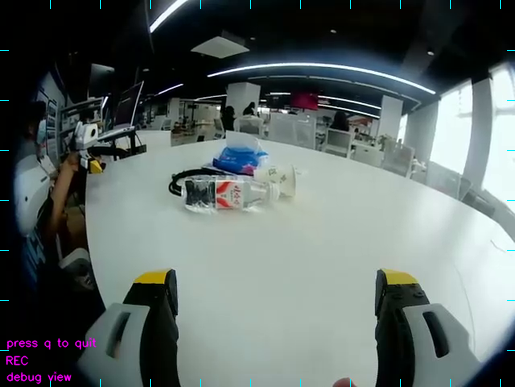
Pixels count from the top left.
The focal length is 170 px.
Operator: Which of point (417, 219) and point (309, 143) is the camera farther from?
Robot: point (309, 143)
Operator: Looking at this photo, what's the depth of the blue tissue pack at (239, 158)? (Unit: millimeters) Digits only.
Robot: 426
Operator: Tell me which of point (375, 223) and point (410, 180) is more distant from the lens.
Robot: point (410, 180)
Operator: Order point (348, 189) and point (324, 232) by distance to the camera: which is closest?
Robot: point (324, 232)
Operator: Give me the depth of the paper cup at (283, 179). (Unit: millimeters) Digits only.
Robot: 311
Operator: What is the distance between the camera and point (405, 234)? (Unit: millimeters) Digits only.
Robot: 278
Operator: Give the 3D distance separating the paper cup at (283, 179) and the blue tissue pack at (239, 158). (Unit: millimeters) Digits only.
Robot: 170
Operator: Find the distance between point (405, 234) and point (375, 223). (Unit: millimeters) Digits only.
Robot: 77
